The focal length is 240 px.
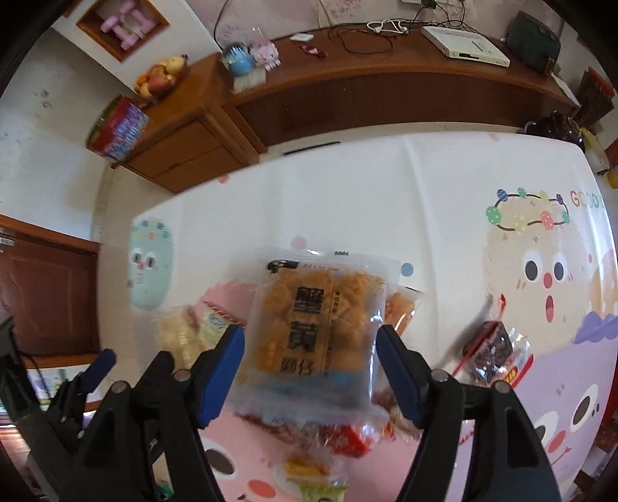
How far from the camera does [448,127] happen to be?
79.7 centimetres

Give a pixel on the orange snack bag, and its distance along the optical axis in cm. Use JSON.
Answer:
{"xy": [317, 328], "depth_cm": 12.9}

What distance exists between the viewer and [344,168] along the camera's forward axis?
0.637 feet

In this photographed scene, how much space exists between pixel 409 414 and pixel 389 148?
0.204m

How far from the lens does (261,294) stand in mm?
152

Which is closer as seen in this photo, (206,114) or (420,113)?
(206,114)

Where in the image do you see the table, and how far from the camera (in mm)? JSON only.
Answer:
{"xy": [444, 185], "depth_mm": 171}

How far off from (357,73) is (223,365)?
2.797 feet

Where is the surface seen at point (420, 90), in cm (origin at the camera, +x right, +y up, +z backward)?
(41.0, 65.1, -62.2)

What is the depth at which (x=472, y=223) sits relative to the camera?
16.2 centimetres

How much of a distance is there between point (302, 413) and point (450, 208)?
187mm

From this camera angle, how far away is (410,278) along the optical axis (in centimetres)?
17.0

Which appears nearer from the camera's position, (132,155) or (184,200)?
(184,200)

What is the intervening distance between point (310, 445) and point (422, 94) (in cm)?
102.8

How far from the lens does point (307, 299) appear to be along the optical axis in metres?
0.137

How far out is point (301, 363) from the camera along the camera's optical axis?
125 mm

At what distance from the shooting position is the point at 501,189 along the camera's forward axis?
0.156 m

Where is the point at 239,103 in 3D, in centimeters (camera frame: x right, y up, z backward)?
(-25.2, 58.3, -67.3)

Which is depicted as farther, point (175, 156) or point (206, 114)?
point (175, 156)
